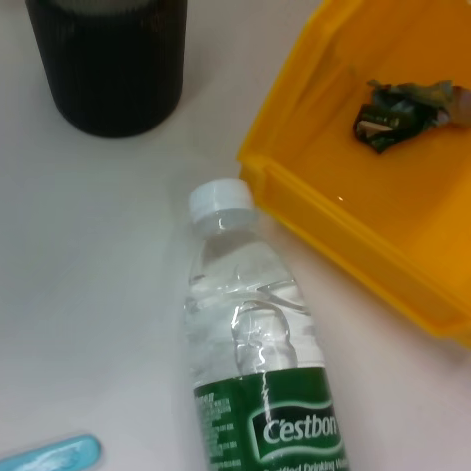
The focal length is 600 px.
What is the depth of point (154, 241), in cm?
32.8
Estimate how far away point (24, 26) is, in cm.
37.7
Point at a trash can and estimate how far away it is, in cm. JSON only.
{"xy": [391, 210], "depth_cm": 33.1}
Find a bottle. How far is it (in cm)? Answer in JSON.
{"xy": [260, 360], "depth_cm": 25.6}
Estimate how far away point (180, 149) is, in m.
0.348
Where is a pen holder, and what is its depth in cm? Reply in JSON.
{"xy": [106, 60], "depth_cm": 28.7}
